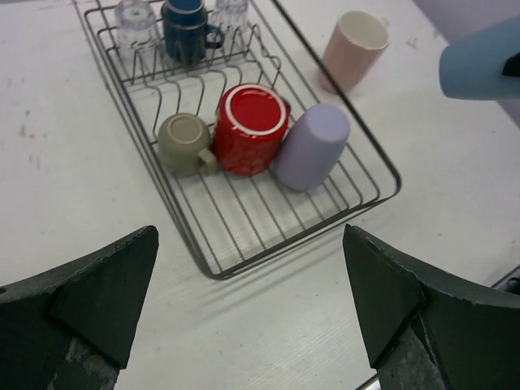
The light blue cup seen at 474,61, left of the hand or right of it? right
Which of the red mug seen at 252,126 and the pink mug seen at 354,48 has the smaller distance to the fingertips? red mug
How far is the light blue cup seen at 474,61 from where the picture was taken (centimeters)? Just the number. 28.7
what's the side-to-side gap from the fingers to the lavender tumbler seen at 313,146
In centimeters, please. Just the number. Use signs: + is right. +6.2
